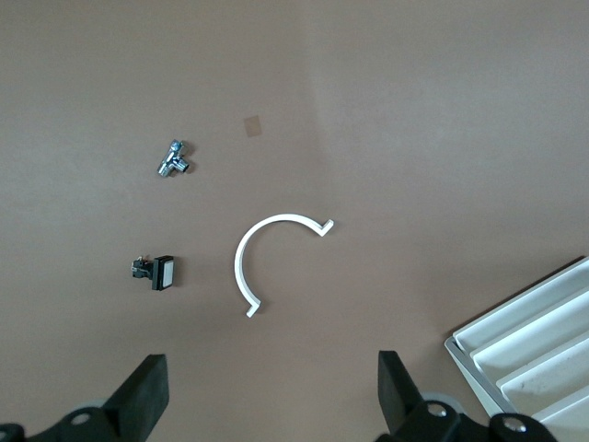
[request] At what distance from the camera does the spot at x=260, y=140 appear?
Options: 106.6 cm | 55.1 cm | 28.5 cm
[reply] 55.1 cm
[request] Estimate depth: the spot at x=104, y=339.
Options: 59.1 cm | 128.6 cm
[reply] 59.1 cm
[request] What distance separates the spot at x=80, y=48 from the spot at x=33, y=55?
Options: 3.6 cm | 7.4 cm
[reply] 7.4 cm
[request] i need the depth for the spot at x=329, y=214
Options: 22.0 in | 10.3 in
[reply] 22.0 in
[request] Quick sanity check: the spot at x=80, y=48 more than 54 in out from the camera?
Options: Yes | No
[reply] No
